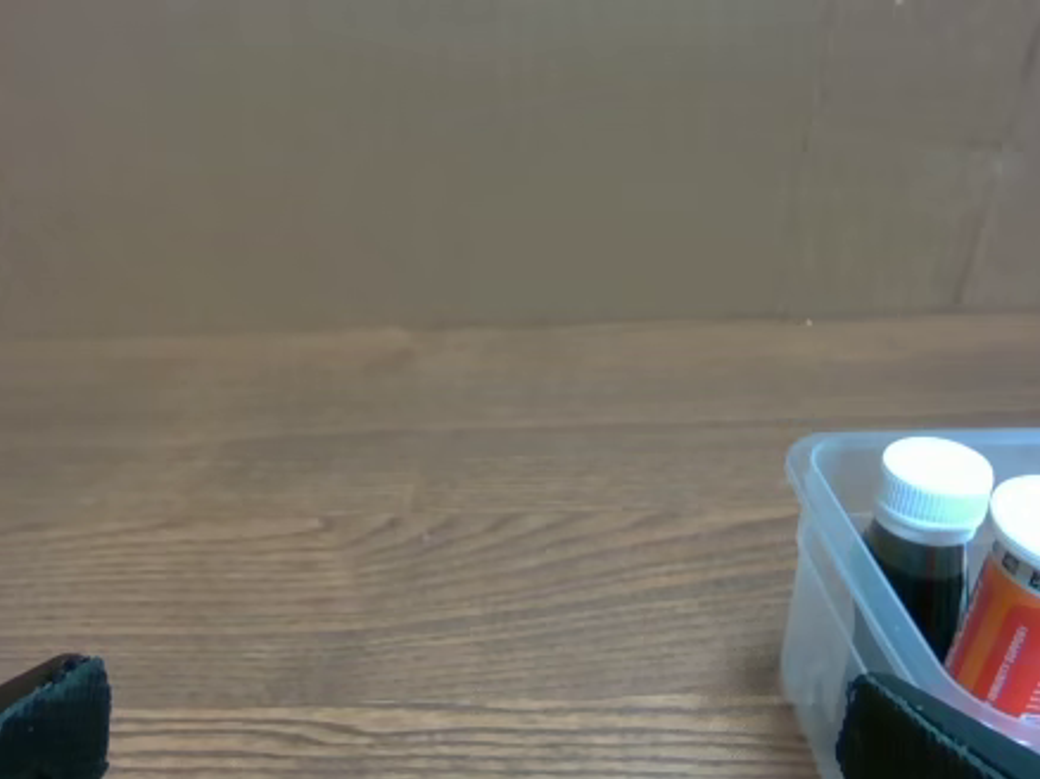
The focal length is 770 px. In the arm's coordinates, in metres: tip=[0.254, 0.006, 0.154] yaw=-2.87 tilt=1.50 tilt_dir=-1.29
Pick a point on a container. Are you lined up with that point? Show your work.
Container: at (853, 632)
Spot straight below the gripper: below the picture
Offset right in the picture ≈ 0.112 m
Offset up in the picture ≈ 0.103 m
Picture right, in the arm's axes = (cos(yaw), sin(yaw)) = (cos(-2.87), sin(-2.87)) = (-0.963, -0.268)
Picture up, in the arm's axes = (-sin(yaw), cos(yaw)) = (0.268, -0.963)
Move = offset right × picture right + offset up × picture up = 0.112 × (-0.963, -0.268) + 0.103 × (0.268, -0.963) = (-0.080, -0.129) m
Goal = tip + move = (0.254, 0.006) + (-0.080, -0.129) = (0.174, -0.123) m
Length of the move = √((-0.080)² + (-0.129)²) = 0.152 m
Lined up (within 0.02 m)? 0.152 ≥ 0.02, so no
